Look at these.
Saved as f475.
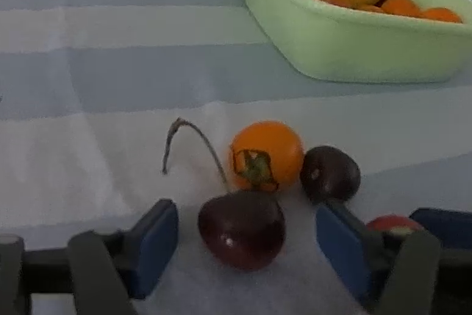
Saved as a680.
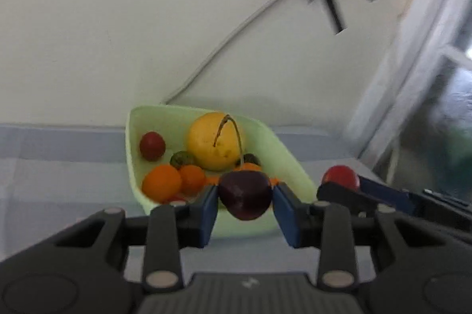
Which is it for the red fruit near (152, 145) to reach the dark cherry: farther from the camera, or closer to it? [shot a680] closer
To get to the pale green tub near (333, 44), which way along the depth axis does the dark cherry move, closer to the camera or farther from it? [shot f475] farther
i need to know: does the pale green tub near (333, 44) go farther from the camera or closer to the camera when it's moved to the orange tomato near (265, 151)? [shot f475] closer
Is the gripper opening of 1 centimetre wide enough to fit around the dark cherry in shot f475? No.
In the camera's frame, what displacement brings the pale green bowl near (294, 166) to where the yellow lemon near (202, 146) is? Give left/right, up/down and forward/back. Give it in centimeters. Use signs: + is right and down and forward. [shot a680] (-9.8, -2.2, -0.4)
